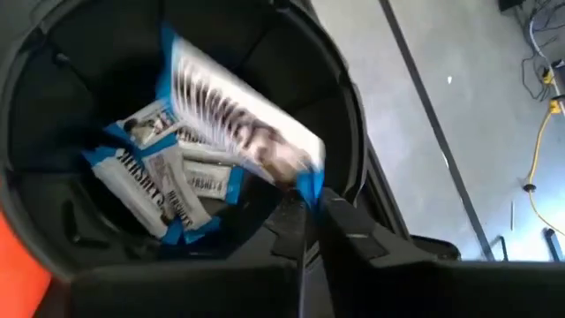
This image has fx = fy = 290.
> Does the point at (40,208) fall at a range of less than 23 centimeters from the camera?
Yes
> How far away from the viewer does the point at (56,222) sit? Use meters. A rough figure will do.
About 0.12 meters.
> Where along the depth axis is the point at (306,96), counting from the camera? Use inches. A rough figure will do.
The camera is 8 inches from the point at (306,96).
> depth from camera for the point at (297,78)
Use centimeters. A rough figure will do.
21 centimeters.
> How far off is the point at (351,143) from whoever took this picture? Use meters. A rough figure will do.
The depth is 0.19 meters.
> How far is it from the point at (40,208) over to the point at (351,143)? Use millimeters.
Straight line: 161 millimeters.
